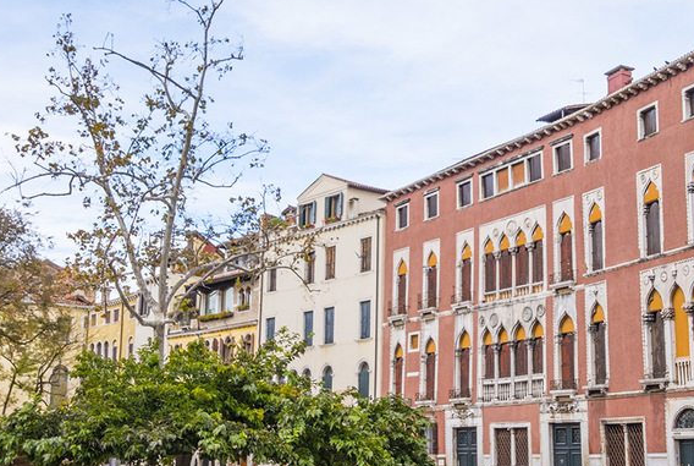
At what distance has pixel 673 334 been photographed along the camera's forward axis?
29.7 metres

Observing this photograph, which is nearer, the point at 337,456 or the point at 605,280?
the point at 337,456

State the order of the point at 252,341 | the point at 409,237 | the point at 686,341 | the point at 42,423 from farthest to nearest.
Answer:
the point at 252,341 > the point at 409,237 > the point at 686,341 > the point at 42,423

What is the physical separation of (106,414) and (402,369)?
21.7 m

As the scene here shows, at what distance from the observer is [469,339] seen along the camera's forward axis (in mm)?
39355

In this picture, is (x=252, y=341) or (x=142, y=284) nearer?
(x=142, y=284)

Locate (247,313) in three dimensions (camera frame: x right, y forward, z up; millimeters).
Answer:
(-5191, 54066, -4215)

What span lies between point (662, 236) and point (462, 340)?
1129 centimetres

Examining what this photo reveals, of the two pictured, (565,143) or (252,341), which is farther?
(252,341)

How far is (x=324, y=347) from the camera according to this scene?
157 feet

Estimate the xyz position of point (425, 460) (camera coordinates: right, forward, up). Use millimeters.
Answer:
(2198, 28609, -6339)

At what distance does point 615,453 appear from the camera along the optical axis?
31.8 meters

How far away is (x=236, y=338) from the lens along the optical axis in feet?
178

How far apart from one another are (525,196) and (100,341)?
132 feet

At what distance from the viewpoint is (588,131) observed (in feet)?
113

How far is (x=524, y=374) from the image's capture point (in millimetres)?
36488

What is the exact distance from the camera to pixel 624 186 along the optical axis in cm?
3243

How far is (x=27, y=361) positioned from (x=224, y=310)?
34.3ft

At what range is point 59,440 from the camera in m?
22.3

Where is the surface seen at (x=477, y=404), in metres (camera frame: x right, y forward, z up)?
(4.90, 38.54, -6.44)

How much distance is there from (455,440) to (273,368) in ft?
48.2

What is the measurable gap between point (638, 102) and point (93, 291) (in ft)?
58.6

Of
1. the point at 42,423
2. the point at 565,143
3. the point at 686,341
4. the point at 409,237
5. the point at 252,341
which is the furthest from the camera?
the point at 252,341
